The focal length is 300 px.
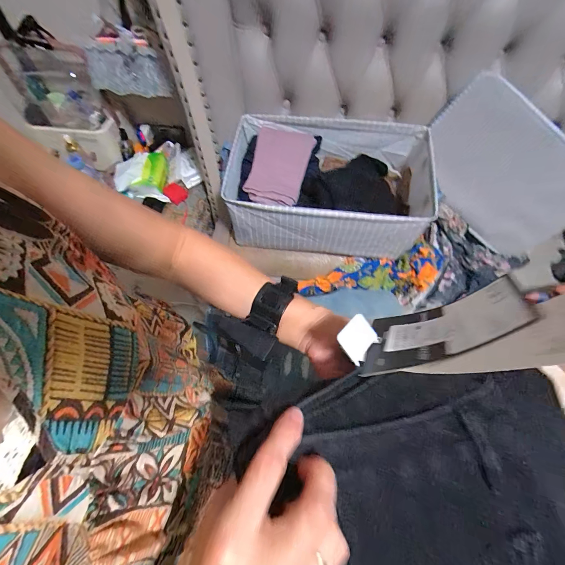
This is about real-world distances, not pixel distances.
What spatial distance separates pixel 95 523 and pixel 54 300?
0.475 feet

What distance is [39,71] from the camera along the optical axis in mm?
797

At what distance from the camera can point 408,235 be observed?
26.50 inches

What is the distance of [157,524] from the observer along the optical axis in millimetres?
244

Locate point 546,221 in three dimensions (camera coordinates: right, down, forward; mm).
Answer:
(718, -166, 806)

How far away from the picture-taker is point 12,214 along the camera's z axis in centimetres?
17.3

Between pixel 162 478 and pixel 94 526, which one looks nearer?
pixel 94 526

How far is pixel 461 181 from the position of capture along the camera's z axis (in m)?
0.84

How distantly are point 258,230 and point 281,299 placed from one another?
0.43 meters

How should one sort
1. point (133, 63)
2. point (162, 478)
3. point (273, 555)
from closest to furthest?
point (273, 555)
point (162, 478)
point (133, 63)

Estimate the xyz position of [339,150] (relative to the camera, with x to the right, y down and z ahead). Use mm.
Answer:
(152, -351, 787)

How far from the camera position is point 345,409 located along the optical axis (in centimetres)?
20.7

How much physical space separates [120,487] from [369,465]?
176 millimetres

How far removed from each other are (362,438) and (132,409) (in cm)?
16.7

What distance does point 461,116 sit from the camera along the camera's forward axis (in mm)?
704

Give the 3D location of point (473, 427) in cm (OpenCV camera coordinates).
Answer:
(13.1, 9.9, 20.3)

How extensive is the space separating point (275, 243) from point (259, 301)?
1.447ft

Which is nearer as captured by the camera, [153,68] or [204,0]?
[204,0]

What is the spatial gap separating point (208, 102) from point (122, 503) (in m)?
0.73

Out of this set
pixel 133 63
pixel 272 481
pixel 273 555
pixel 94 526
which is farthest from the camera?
pixel 133 63

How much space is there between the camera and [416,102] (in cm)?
92.6

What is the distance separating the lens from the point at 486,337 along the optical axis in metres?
0.18

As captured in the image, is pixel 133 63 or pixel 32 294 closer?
pixel 32 294
